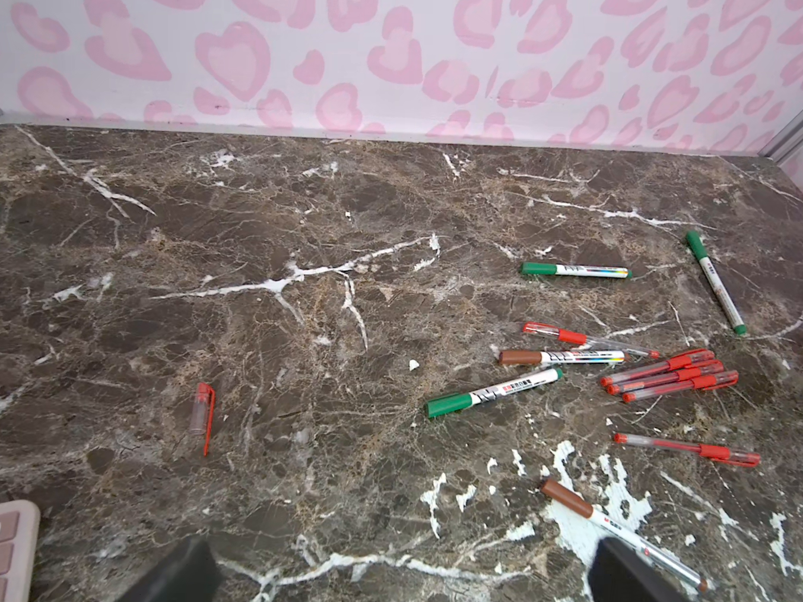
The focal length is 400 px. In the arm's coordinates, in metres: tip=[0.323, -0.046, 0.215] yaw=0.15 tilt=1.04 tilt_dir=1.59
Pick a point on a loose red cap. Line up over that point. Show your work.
Loose red cap: at (201, 410)
Where the gripper would land: (331, 586)
Error right in the picture ~ -0.104 m
Error up in the picture ~ 0.106 m
Picture right, in the arm's axes = (cos(yaw), sin(yaw)) = (cos(0.15), sin(0.15)) = (0.989, 0.149)
Picture up, in the arm's axes = (-sin(yaw), cos(yaw)) = (-0.149, 0.989)
Move = error right * picture right + error up * picture up = -0.104 * (0.989, 0.149) + 0.106 * (-0.149, 0.989) = (-0.119, 0.089) m
Target = tip + move = (0.323, -0.046) + (-0.119, 0.089) = (0.204, 0.043) m
Distance to move = sqrt((-0.119)**2 + 0.089**2) = 0.149 m
Already lined up (within 0.02 m)? 0.149 >= 0.02, so no
